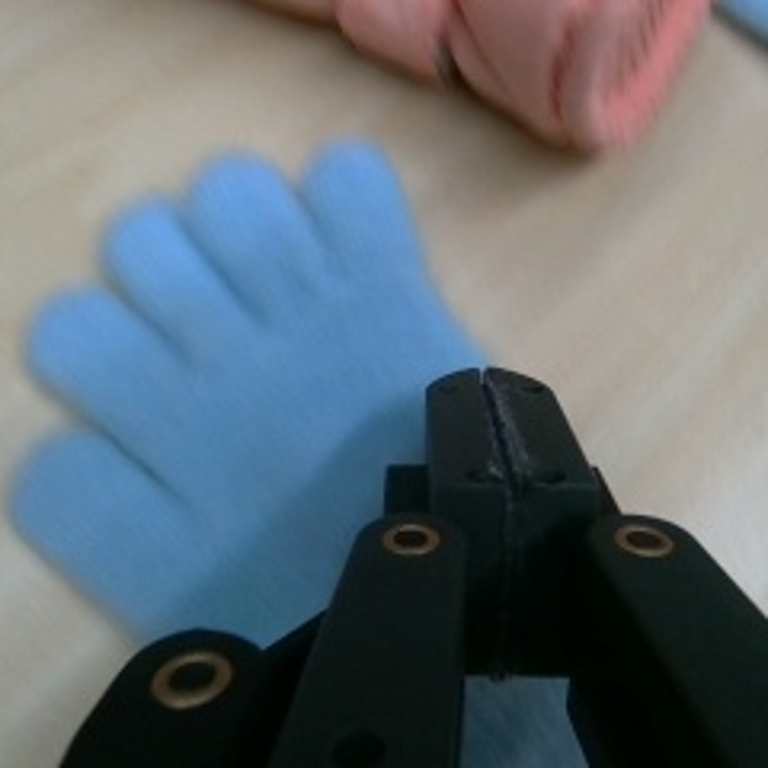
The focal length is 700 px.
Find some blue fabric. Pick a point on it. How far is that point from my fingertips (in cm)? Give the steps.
Where the fingertips would meet: pixel (481, 430), depth ≈ 11.4 cm
Blue fabric: pixel (241, 363), depth ≈ 13.1 cm
Forward = object depth − fingertip depth = 13.1 − 11.4 = 1.7 cm
Right of the fingertips ≈ -4.4 cm
Down from the fingertips ≈ -1.1 cm
Total distance = √(forward² + right² + down²) = √(1.7² + (-4.4)² + (-1.1)²) = 4.8 cm
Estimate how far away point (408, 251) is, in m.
0.141
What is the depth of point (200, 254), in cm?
13.7
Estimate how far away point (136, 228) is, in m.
0.139
